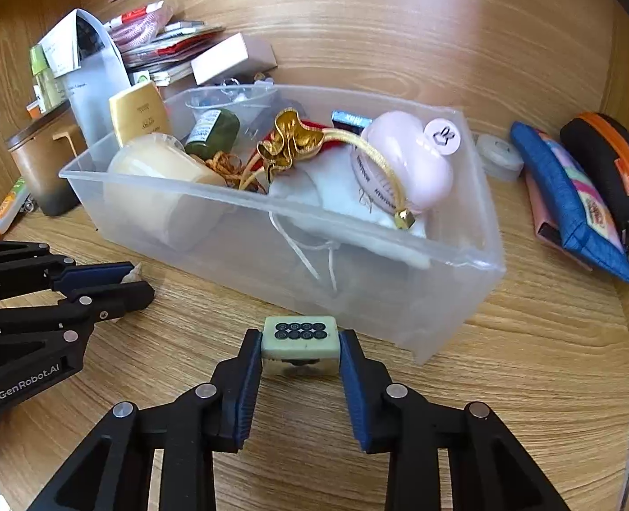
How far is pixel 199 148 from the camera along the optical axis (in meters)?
0.20

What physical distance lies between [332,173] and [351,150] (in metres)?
0.02

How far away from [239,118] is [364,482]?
0.950 feet

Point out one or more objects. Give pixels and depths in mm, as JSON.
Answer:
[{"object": "bin", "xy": [456, 250], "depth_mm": 75}, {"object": "seashell", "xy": [130, 276], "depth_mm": 143}, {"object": "mahjong tile", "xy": [300, 337], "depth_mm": 115}]

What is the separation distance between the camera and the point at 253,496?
82 mm

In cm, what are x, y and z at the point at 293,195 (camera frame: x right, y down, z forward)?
(-1.2, -3.5, 15.7)

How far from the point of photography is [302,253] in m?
0.10

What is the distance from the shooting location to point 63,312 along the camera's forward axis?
0.278 feet

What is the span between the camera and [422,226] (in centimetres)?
14.5

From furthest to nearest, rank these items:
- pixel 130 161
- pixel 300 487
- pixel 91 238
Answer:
pixel 91 238 → pixel 130 161 → pixel 300 487

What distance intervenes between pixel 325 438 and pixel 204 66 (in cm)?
33.9

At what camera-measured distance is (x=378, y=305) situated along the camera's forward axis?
4.34 inches

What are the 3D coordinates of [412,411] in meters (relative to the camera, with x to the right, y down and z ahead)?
(0.028, 0.043, 0.065)

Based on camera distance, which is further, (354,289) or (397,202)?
(397,202)

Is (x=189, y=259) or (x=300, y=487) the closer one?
(x=300, y=487)

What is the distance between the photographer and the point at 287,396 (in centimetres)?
11.6

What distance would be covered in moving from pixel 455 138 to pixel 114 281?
212 millimetres

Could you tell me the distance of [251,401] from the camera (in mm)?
82
